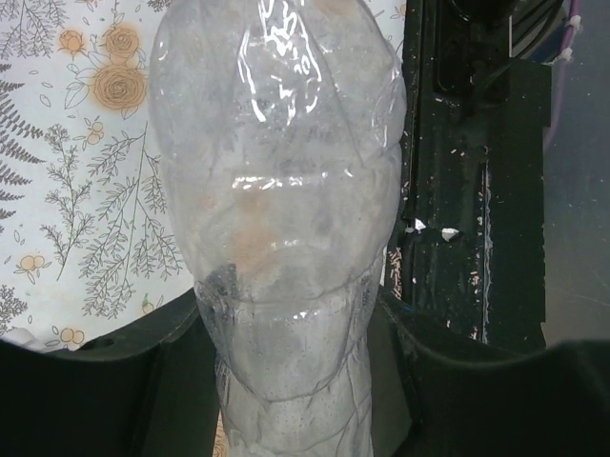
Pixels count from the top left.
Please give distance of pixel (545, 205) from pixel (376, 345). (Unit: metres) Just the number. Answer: 0.302
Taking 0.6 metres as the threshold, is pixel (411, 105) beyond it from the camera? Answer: nope
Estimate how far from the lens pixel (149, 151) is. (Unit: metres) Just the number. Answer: 0.295
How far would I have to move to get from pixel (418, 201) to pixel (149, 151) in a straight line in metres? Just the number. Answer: 0.227
